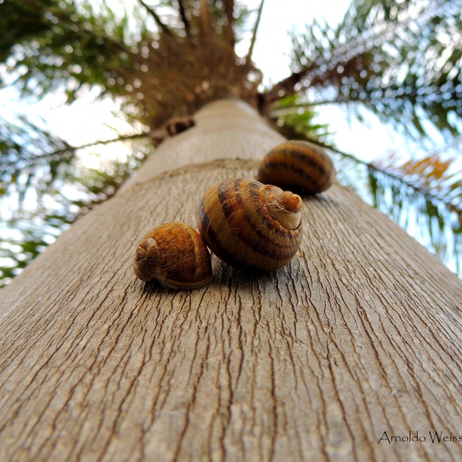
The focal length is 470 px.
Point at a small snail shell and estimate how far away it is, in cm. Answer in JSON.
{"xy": [250, 224], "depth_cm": 12.7}
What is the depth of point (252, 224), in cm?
12.7
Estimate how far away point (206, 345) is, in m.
0.105
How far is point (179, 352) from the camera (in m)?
0.103
